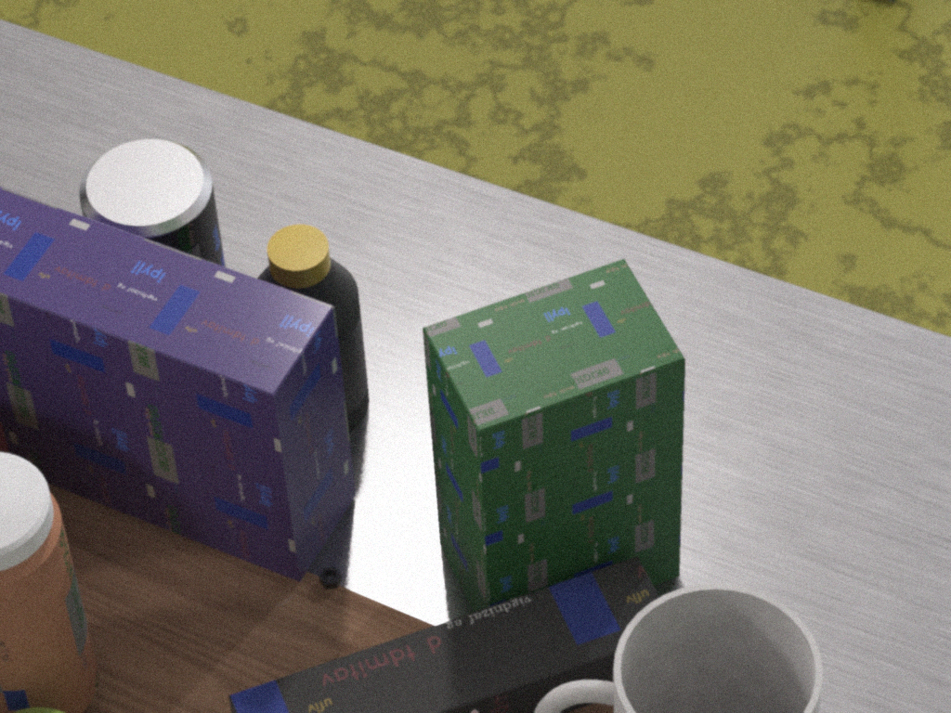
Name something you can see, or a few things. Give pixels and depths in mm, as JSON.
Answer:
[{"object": "nut", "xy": [329, 573], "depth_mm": 1470}]

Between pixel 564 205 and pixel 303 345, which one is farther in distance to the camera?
pixel 564 205

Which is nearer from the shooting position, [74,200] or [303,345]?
[303,345]

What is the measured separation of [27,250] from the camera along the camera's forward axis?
4.650ft

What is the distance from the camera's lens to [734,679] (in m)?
1.383

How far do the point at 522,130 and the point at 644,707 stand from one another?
5.170ft

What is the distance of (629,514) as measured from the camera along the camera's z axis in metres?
1.408

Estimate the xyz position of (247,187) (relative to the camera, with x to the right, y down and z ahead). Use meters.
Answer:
(-0.125, -0.093, 1.642)

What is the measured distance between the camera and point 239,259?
160.8cm

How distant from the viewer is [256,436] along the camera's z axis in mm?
1389

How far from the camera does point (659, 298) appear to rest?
62.20 inches

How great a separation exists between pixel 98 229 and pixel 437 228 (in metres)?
0.250

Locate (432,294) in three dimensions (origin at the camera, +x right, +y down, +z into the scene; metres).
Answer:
(-0.023, -0.033, 1.587)

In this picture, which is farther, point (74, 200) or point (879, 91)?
point (879, 91)

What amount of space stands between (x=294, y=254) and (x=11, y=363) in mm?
146

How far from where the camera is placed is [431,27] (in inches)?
118.29

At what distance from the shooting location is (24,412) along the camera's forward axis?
147.2 cm

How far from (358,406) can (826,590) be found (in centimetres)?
25.5
